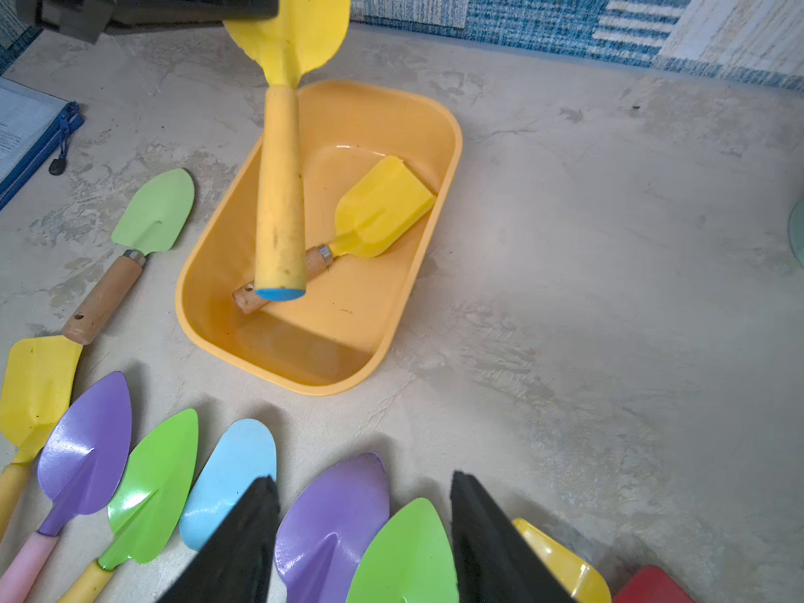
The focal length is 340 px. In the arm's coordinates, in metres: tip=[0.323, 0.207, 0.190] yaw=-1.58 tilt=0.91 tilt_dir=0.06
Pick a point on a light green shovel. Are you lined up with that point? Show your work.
Light green shovel: pixel (155, 217)
Where the gripper would land if it went straight down: (382, 485)
Gap right in the image ≈ -0.239 m
Gap up in the image ≈ 0.235 m
Image right, in the arm's axes = (cos(yaw), sin(yaw)) = (cos(-1.58), sin(-1.58)) = (-0.009, -1.000)
Image up, in the arm's axes = (-sin(yaw), cos(yaw)) = (1.000, -0.009)
Move = gap right × image right + gap up × image up = -0.239 × (-0.009, -1.000) + 0.235 × (1.000, -0.009) = (0.237, 0.237) m
Goal = tip + move = (0.323, 0.207) + (0.237, 0.237) = (0.560, 0.444) m
Length of the move = √(0.237² + 0.237²) = 0.335 m
Lined up (within 0.02 m)? 0.335 ≥ 0.02, so no
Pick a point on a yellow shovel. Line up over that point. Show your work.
Yellow shovel: pixel (290, 43)
Where the gripper would land if it went straight down: (382, 485)
Gap right in the image ≈ -0.044 m
Gap up in the image ≈ 0.211 m
Image right, in the arm's axes = (cos(yaw), sin(yaw)) = (cos(-1.58), sin(-1.58)) = (-0.009, -1.000)
Image up, in the arm's axes = (-sin(yaw), cos(yaw)) = (1.000, -0.009)
Move = gap right × image right + gap up × image up = -0.044 × (-0.009, -1.000) + 0.211 × (1.000, -0.009) = (0.211, 0.042) m
Goal = tip + move = (0.323, 0.207) + (0.211, 0.042) = (0.534, 0.249) m
Length of the move = √(0.211² + 0.042²) = 0.215 m
Lined up before moving (within 0.02 m)? 0.215 ≥ 0.02, so no
